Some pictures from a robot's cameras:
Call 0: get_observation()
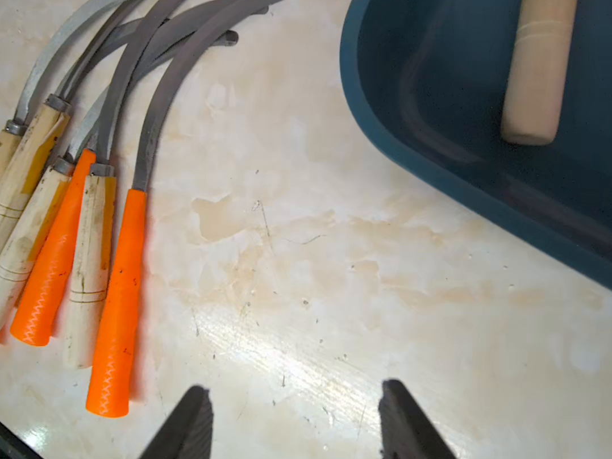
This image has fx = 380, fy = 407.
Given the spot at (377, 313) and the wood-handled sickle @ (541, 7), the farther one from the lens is the spot at (377, 313).
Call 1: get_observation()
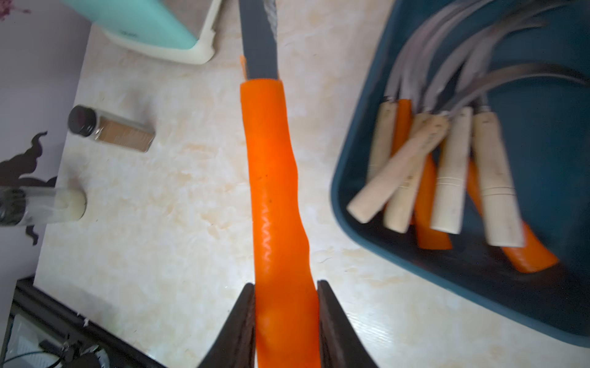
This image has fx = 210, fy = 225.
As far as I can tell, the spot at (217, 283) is 33.0 centimetres from the camera.
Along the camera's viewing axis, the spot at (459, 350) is 23.3 centimetres out.
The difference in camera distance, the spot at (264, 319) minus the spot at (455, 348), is -15.0 centimetres.
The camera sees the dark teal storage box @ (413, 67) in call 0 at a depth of 21.1 centimetres.
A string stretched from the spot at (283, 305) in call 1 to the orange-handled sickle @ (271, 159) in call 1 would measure 5.6 centimetres.
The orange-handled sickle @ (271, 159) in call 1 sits 8.8 centimetres from the camera.
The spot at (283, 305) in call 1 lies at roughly 8.4 centimetres from the camera.
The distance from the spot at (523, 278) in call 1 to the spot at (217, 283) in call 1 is 37.8 centimetres.
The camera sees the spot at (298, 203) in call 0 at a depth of 24.3 centimetres.
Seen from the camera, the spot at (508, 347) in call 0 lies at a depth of 20.9 centimetres.
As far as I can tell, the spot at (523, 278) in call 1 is 21.1 centimetres from the camera.
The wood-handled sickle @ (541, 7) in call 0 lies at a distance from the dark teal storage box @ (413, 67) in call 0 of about 6.4 centimetres.
